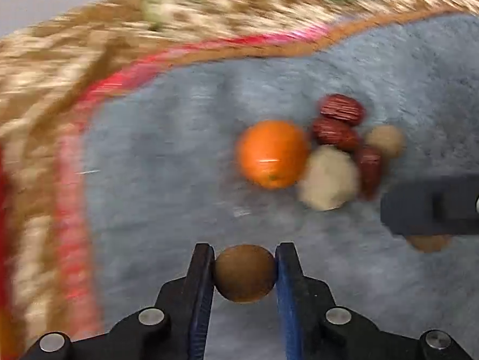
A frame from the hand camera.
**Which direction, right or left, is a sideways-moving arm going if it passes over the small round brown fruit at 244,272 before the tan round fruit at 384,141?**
Right.

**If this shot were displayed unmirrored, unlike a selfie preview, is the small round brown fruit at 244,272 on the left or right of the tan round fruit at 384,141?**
Left.

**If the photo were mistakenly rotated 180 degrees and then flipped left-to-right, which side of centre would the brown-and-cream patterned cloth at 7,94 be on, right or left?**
Left.

